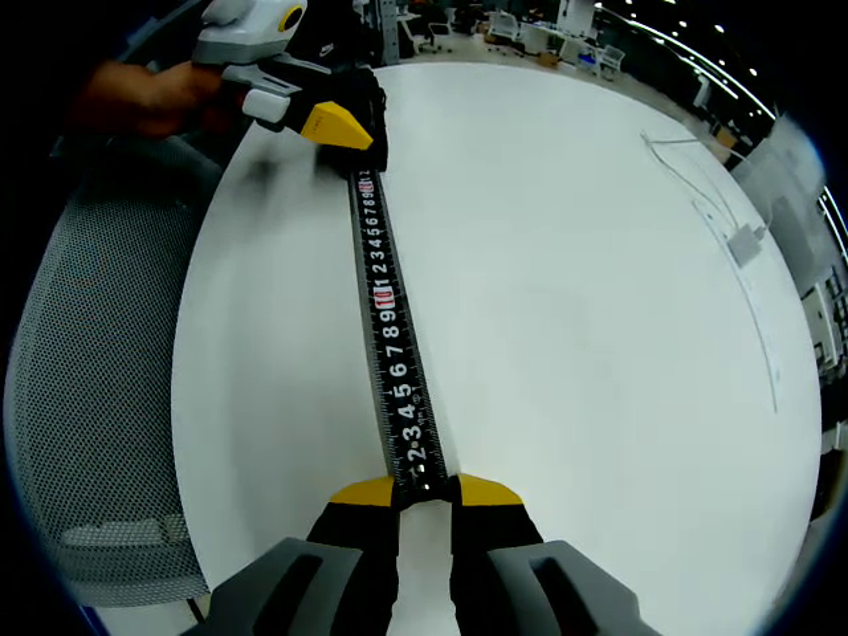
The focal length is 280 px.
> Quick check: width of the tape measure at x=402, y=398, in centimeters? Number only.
2.3
